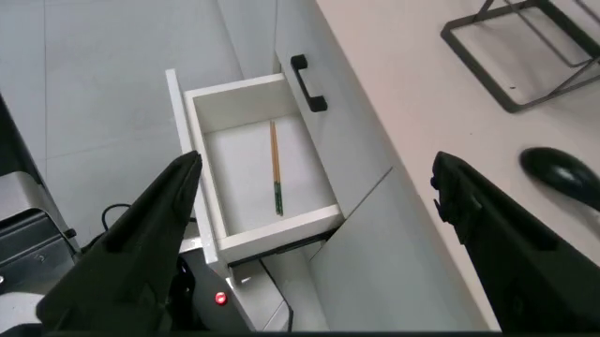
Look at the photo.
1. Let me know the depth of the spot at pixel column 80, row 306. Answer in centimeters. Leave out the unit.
6.2
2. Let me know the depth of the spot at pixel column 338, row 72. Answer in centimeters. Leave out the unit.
35.5
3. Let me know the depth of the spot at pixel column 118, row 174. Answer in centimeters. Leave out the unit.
102.0
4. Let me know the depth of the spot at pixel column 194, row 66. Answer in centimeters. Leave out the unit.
122.4
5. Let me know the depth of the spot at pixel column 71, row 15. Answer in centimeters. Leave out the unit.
132.5
